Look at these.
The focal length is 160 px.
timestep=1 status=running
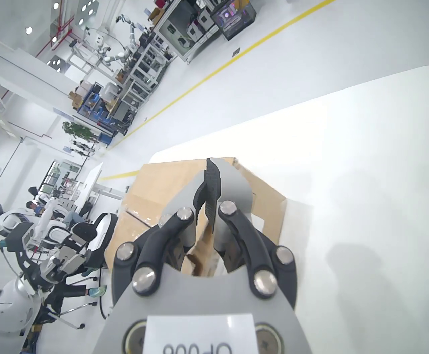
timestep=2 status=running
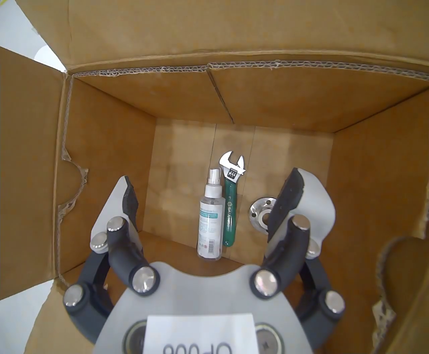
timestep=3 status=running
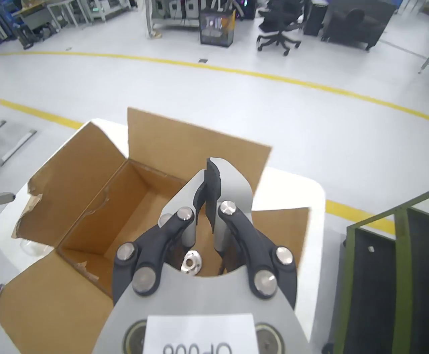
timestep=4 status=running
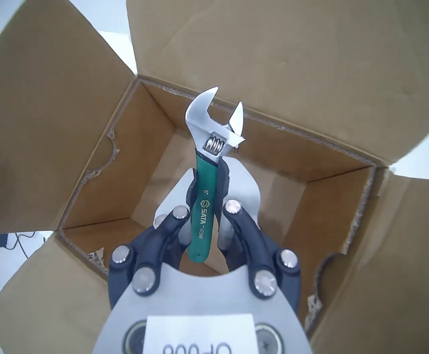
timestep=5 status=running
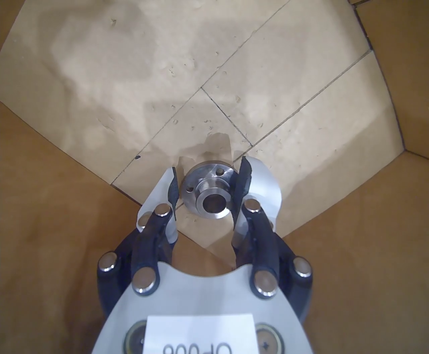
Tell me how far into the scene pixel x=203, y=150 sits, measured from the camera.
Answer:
0.4 ft
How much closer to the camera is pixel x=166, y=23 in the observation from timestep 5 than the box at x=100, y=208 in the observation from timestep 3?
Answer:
0.9 ft
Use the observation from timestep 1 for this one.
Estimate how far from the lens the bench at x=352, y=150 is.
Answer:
0.8 ft
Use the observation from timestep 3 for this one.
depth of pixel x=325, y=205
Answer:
3.6 ft
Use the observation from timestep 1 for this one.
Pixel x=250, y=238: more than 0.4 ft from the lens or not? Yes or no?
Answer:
no
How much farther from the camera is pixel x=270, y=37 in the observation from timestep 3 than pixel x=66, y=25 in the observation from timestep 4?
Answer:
6.9 ft
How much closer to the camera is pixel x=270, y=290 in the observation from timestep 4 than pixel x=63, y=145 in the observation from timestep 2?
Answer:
0.4 ft
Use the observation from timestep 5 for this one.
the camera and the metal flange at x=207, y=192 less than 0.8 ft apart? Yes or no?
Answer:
yes
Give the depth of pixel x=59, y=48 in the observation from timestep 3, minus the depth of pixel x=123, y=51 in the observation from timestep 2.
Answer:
8.7 ft
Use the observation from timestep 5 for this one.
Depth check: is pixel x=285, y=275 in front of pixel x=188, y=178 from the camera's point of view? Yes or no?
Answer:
yes
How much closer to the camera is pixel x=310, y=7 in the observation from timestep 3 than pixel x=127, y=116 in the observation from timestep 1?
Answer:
8.3 ft
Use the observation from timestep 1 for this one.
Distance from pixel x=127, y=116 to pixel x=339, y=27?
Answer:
16.5 ft
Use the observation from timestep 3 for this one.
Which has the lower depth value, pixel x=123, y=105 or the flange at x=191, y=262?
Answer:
the flange at x=191, y=262
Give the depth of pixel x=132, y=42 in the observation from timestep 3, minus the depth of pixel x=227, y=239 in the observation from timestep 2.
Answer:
7.9 ft
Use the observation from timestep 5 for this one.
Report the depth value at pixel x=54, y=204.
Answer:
0.3 ft
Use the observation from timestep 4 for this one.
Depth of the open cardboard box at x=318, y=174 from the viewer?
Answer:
0.8 ft
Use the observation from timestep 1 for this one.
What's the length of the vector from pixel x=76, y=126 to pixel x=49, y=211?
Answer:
15.0 ft
